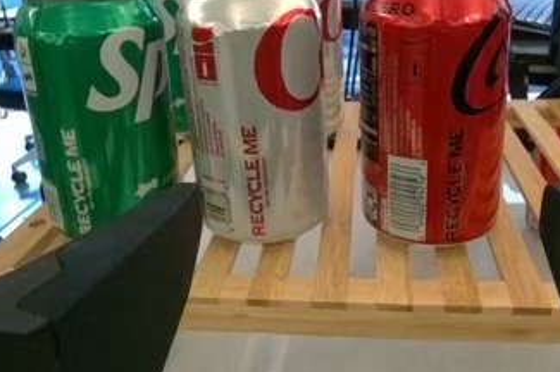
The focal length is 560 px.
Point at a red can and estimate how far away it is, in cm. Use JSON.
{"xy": [435, 18], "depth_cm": 21.7}
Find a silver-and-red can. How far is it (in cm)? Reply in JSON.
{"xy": [247, 19], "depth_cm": 22.7}
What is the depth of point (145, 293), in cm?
8.1
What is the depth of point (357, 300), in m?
0.232
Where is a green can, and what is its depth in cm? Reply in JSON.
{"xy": [90, 31], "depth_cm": 23.3}
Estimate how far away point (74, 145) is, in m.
0.245
